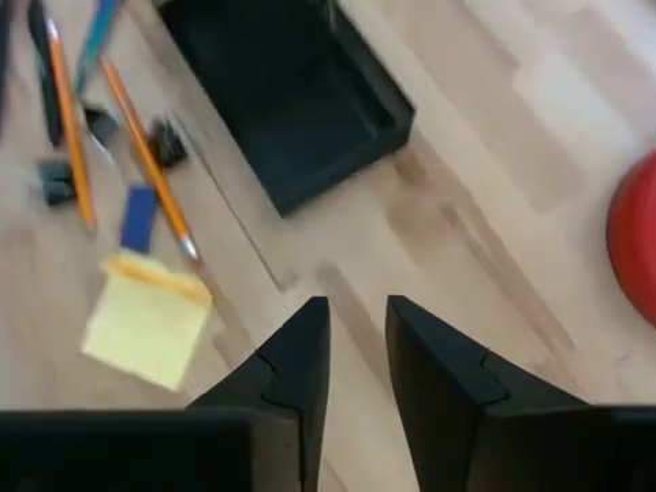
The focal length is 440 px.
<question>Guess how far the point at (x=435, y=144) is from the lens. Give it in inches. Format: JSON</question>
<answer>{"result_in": 12.4}</answer>
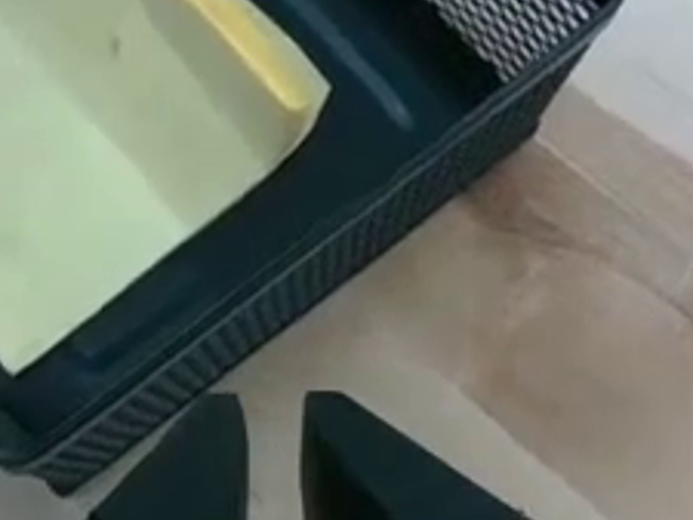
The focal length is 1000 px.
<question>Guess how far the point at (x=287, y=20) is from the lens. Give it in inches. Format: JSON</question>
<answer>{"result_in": 7.4}</answer>
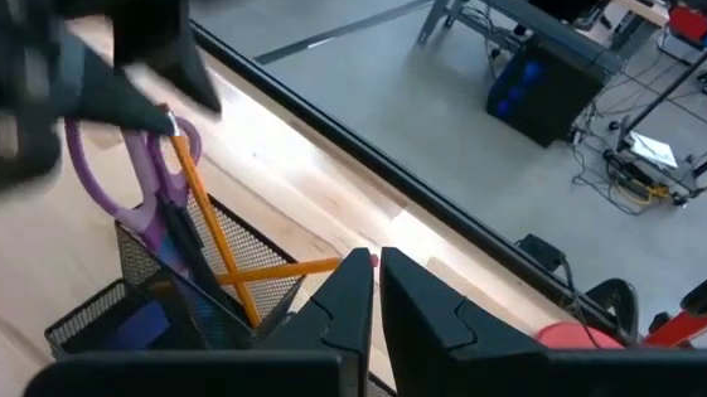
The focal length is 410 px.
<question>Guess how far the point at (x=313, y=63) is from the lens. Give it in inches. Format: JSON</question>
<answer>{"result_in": 101.3}</answer>
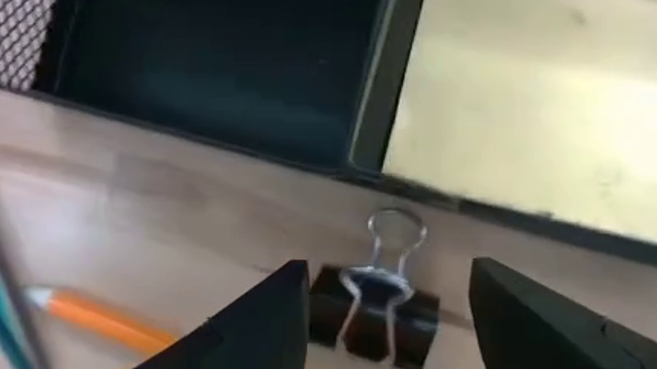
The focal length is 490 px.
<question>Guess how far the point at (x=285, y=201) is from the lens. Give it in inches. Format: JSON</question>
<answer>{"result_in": 5.6}</answer>
